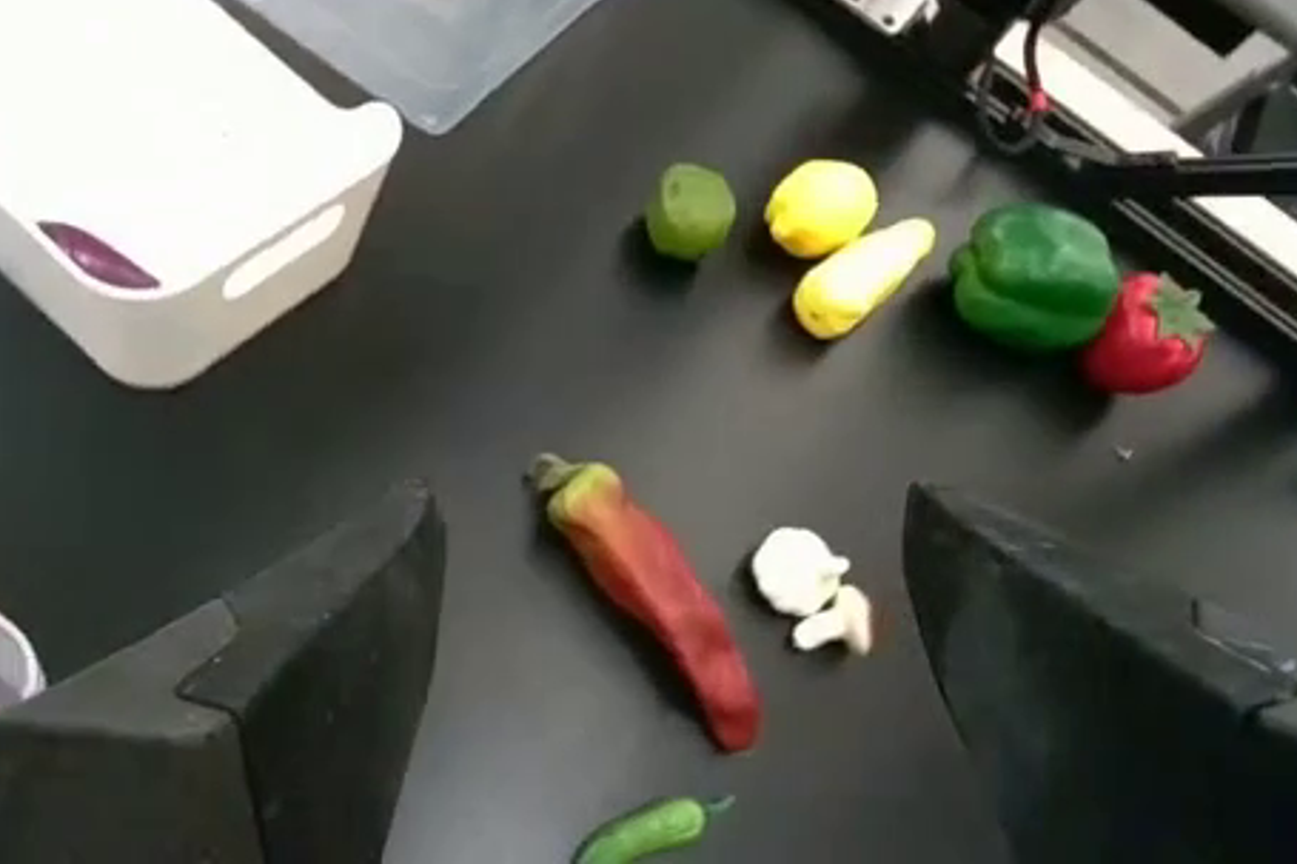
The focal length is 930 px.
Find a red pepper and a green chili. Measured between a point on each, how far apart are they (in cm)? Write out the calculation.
Red pepper: at (628, 551), depth ≈ 36.3 cm
Green chili: at (659, 819), depth ≈ 33.4 cm
Difference across the image ≈ 9.3 cm
Depth difference = 36.3 − 33.4 = 2.9 cm
Straight-line distance = √(difference across the image² + depth difference²) = √(9.3² + 2.9²) = 9.7 cm
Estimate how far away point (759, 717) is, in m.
0.364
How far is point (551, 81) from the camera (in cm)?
53.8
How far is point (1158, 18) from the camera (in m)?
0.881
